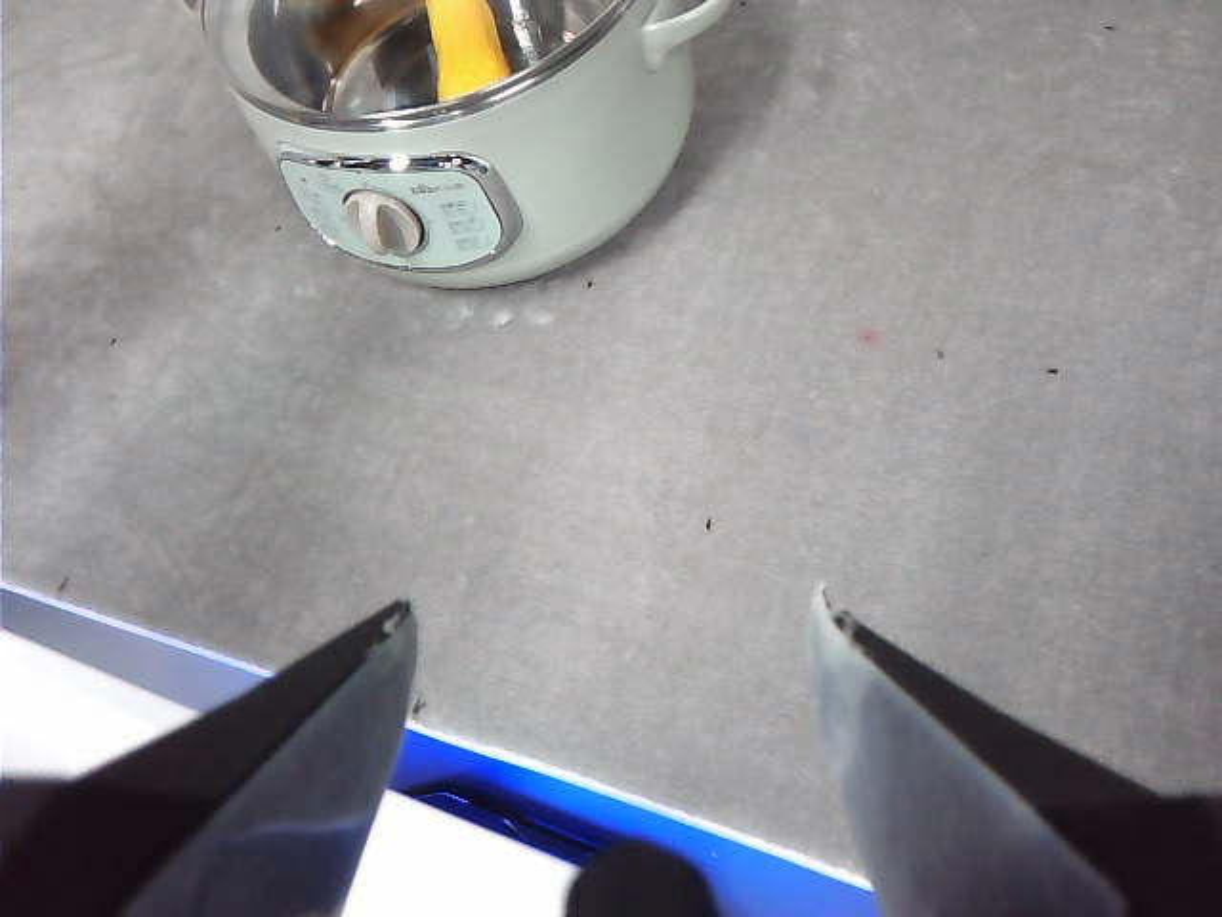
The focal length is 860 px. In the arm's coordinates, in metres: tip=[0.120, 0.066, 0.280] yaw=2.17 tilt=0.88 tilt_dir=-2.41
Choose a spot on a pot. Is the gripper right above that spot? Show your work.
Pot: pixel (468, 153)
Going straight down, the gripper lands at: (720, 836)
Offset right in the picture ≈ -0.096 m
Offset up in the picture ≈ 0.274 m
Picture right, in the arm's axes = (cos(yaw), sin(yaw)) = (cos(2.17), sin(2.17)) = (-0.564, 0.826)
Picture up, in the arm's axes = (-sin(yaw), cos(yaw)) = (-0.826, -0.564)
Move = offset right × picture right + offset up × picture up = -0.096 × (-0.564, 0.826) + 0.274 × (-0.826, -0.564) = (-0.172, -0.234) m
Target = tip + move = (0.120, 0.066) + (-0.172, -0.234) = (-0.052, -0.168) m
Distance to move = √((-0.172)² + (-0.234)²) = 0.290 m
Lined up (within 0.02 m)? 0.290 ≥ 0.02, so no
